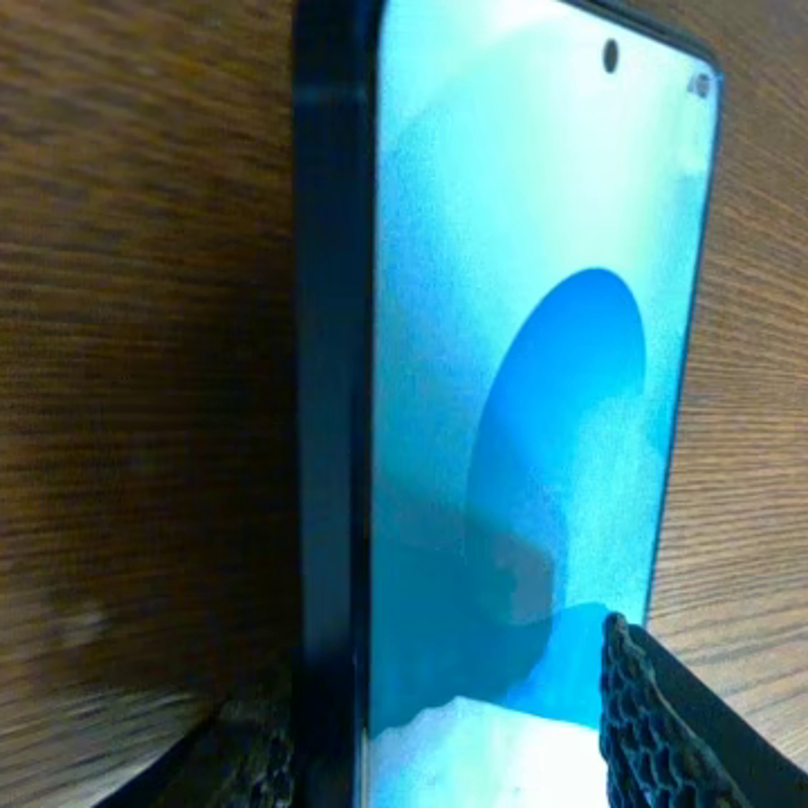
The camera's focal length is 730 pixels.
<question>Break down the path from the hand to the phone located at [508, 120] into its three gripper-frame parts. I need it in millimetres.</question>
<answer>About 5 mm right, 66 mm up and 10 mm forward.</answer>
